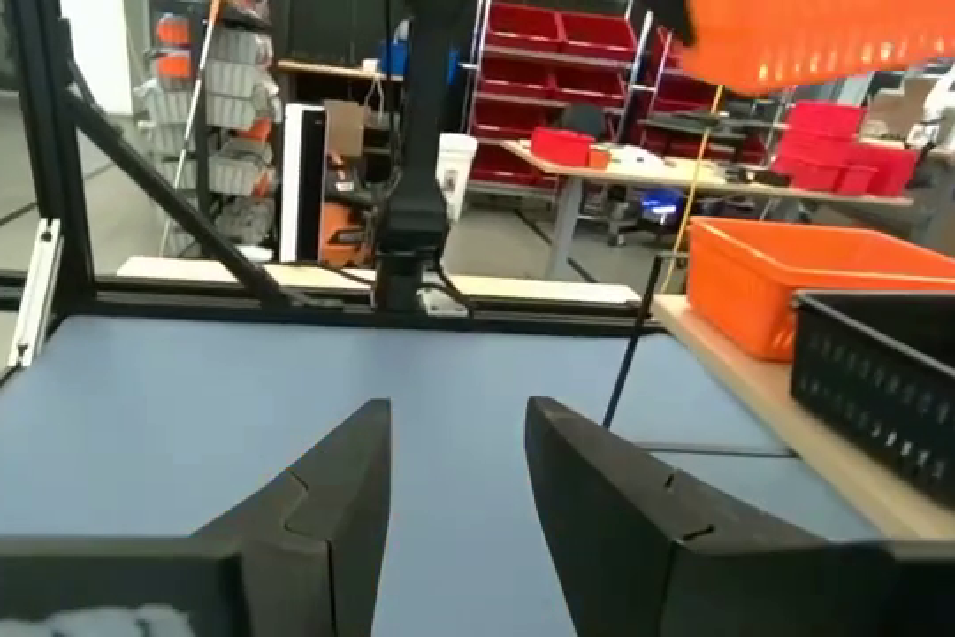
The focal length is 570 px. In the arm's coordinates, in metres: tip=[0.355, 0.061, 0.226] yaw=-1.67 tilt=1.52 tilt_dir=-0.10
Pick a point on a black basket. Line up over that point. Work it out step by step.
Black basket: pixel (881, 338)
Where the gripper would land: below the image
Gap right in the image ≈ 0.195 m
Gap up in the image ≈ 0.127 m
Image right, in the arm's axes = (cos(yaw), sin(yaw)) = (cos(-1.67), sin(-1.67)) = (-0.099, -0.995)
Image up, in the arm's axes = (-sin(yaw), cos(yaw)) = (0.995, -0.099)
Move = gap right × image right + gap up × image up = 0.195 × (-0.099, -0.995) + 0.127 × (0.995, -0.099) = (0.107, -0.207) m
Target = tip + move = (0.355, 0.061) + (0.107, -0.207) = (0.462, -0.146) m
Distance to move = √(0.107² + (-0.207)²) = 0.233 m
Lined up to begin with (within 0.02 m)? 0.233 ≥ 0.02, so no
